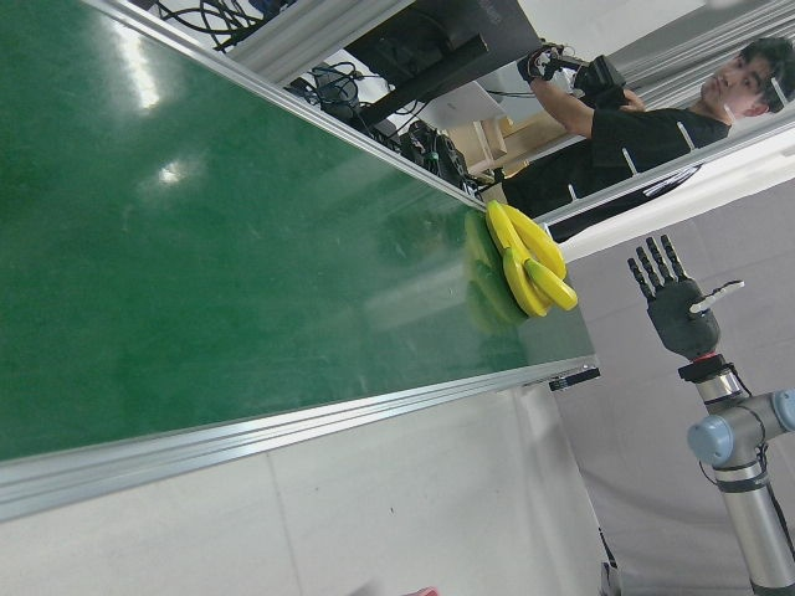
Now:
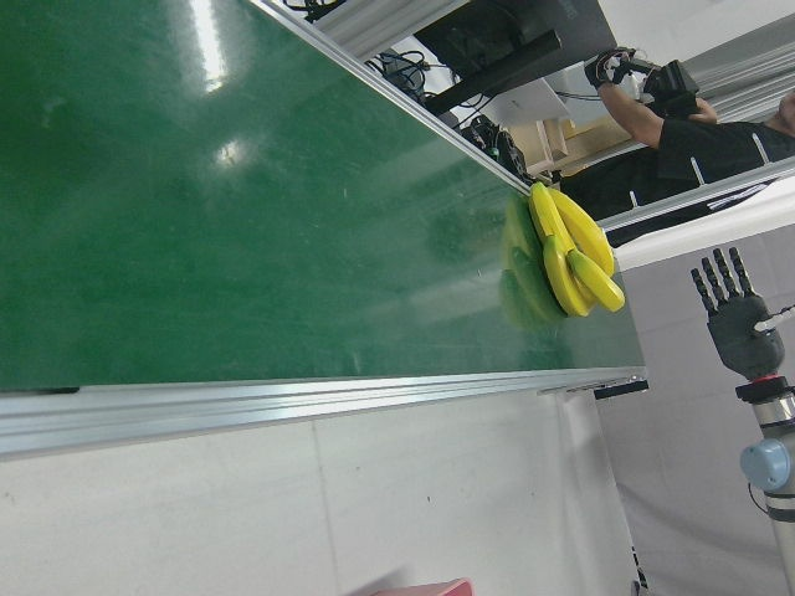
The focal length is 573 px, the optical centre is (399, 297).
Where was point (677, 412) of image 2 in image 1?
[630, 395]
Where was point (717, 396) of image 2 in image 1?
[663, 378]
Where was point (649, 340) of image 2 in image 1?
[597, 328]
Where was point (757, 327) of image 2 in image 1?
[692, 309]
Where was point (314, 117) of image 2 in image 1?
[236, 150]
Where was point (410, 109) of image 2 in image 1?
[337, 130]
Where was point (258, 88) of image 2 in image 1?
[174, 128]
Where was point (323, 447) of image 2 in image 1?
[279, 472]
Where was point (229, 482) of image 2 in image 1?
[182, 521]
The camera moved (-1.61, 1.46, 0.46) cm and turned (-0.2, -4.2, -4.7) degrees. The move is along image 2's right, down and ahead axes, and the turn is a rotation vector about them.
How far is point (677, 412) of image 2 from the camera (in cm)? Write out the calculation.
In image 1: (630, 395)
Lens distortion: small
Without the rotation = (630, 395) rotated by (0.2, 4.2, 4.7) degrees = (671, 417)
Parallax in x = 671 - 677 = -6 px, too small to triangulate
Depth by eye: about 153.5 cm
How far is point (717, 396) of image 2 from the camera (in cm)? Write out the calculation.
In image 1: (663, 378)
Lens distortion: small
Without the rotation = (663, 378) rotated by (0.2, 4.2, 4.7) degrees = (708, 403)
Parallax in x = 708 - 717 = -9 px, too small to triangulate
Depth by eye: about 148.7 cm
